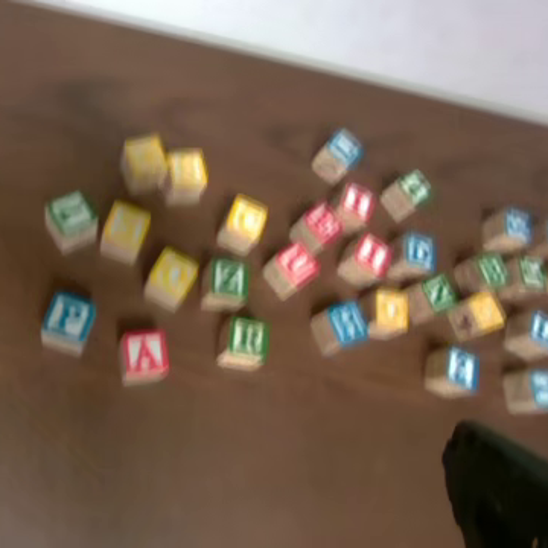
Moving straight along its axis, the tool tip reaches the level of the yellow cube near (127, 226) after 28.6 centimeters.
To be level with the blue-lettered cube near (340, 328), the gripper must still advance 26.9 centimeters.
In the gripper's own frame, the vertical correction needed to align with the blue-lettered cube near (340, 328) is 14.1 centimeters down.
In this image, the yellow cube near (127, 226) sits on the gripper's left.
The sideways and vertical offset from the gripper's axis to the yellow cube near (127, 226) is 5.8 centimeters left and 6.1 centimeters down.
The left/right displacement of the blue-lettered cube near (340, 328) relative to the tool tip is 11.1 centimeters right.
